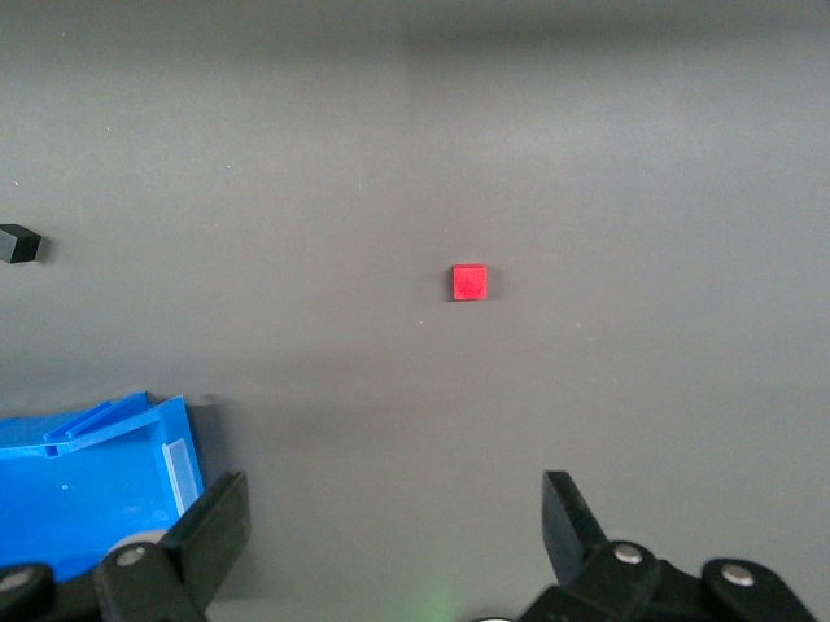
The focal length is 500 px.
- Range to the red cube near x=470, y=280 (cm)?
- Around 57.7 centimetres.
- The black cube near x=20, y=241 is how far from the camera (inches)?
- Its depth is about 23.1 inches.
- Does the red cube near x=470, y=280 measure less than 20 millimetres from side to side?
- No
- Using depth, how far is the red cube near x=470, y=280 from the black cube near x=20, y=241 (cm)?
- They're about 53.2 centimetres apart.
